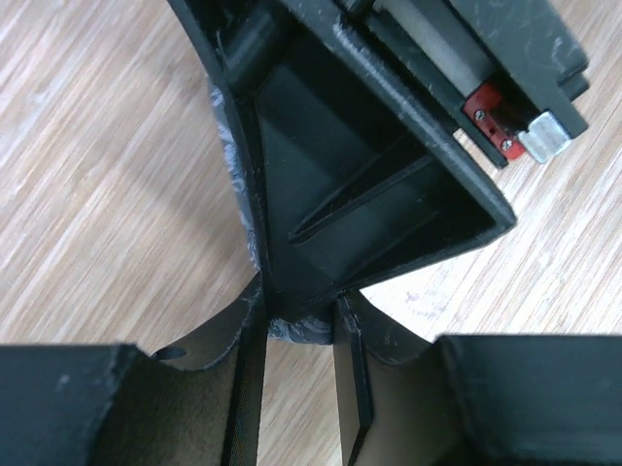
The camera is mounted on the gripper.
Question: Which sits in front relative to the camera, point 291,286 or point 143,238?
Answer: Point 291,286.

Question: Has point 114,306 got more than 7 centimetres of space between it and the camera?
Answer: Yes.

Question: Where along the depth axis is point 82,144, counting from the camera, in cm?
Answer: 15.6 centimetres.

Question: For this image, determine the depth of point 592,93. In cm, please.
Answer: 16.4 centimetres.

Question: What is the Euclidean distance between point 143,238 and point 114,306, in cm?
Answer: 3.0 centimetres.

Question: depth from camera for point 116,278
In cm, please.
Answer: 15.5 centimetres.

